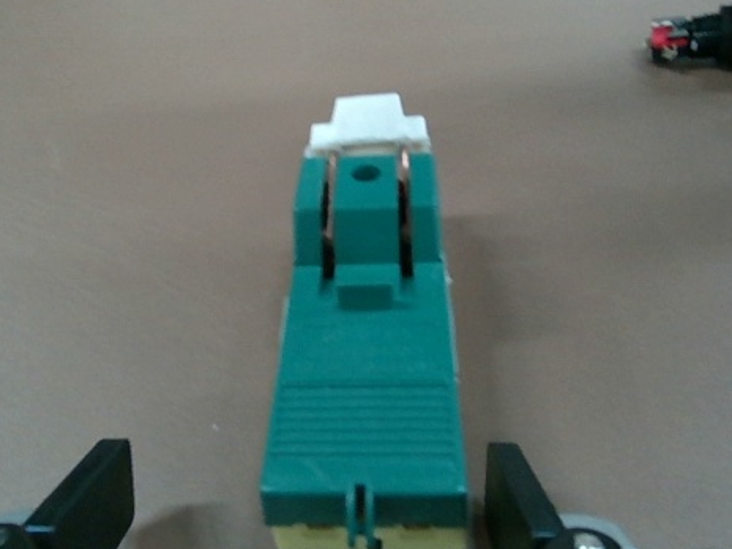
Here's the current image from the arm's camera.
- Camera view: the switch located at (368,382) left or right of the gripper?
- Right
